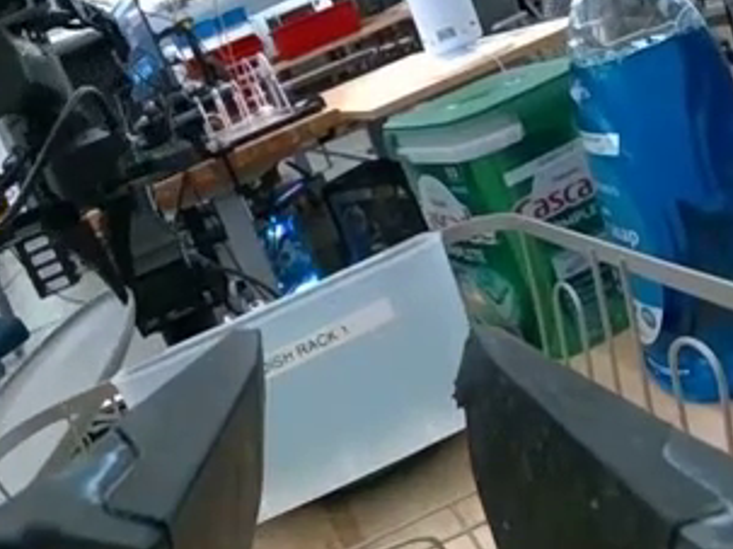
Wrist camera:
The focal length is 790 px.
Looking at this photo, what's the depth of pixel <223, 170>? Somewhere near 2.186 m.
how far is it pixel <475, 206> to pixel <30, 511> They're about 0.516 m apart.
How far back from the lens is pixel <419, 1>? Around 2.143 m.
